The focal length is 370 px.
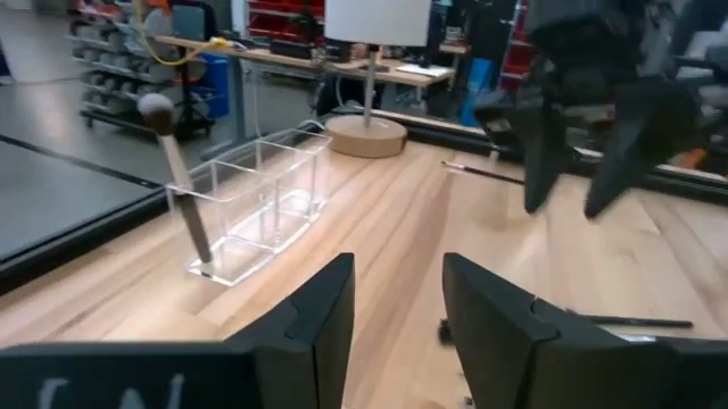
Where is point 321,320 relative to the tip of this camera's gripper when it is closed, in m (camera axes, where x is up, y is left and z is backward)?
(-0.001, 0.018, 0.043)

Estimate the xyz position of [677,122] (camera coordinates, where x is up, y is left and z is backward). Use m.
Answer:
(0.049, -0.178, -0.210)

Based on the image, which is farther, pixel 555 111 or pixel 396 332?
pixel 396 332

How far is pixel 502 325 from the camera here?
0.226 feet

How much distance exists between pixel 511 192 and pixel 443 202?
0.12 m

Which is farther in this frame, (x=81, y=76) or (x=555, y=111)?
(x=81, y=76)

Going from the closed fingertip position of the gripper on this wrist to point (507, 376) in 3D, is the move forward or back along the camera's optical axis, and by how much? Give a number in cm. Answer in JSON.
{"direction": "back", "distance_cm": 4.2}

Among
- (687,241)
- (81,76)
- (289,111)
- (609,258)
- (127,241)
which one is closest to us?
(127,241)

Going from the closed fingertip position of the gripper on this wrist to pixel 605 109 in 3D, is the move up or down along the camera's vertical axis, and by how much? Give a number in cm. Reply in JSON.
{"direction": "up", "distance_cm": 7.7}

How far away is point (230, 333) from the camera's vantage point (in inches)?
9.99

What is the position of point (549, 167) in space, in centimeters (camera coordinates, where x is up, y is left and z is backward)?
(2.7, -12.3, -24.8)

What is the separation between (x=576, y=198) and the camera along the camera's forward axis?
1.723ft

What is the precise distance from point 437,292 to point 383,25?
0.38 meters

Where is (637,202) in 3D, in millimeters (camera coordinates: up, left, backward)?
(7, -393, -530)

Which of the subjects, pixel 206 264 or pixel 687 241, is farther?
pixel 687 241

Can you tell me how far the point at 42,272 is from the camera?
0.29 meters

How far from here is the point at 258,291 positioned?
0.29m

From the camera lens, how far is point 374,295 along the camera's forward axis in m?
0.30

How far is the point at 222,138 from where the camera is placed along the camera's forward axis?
2.94 metres

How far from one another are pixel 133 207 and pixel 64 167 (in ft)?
7.96

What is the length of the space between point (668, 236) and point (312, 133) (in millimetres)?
531

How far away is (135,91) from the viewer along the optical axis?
256.0cm

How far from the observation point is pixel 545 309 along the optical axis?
0.228 ft

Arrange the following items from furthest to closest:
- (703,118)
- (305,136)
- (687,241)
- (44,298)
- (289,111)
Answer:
(289,111)
(305,136)
(687,241)
(44,298)
(703,118)

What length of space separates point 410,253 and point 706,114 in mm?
237

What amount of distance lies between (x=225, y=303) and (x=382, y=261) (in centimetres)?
14.1

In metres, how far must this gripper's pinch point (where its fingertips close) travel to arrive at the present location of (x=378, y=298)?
0.20
